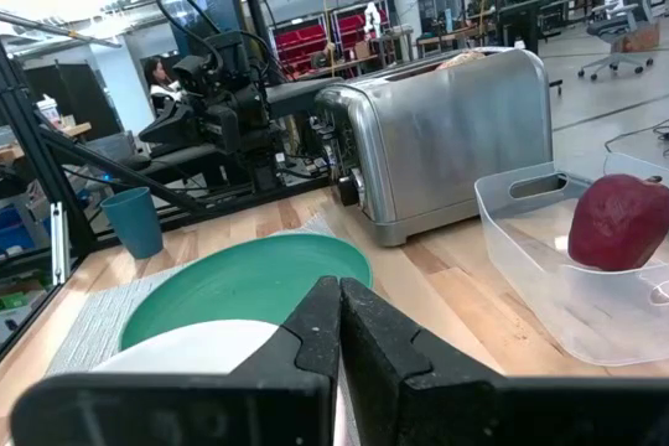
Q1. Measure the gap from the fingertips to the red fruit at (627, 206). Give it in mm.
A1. 326 millimetres.

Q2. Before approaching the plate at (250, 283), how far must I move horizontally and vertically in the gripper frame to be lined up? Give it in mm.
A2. Left: 74 millimetres, down: 180 millimetres.

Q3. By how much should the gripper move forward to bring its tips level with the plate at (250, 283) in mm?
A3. 335 millimetres.

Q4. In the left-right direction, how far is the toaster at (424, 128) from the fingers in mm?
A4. Right: 125 millimetres.

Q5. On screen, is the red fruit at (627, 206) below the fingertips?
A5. No.

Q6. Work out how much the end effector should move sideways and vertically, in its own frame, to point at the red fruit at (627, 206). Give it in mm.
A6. Right: 248 millimetres, down: 41 millimetres.

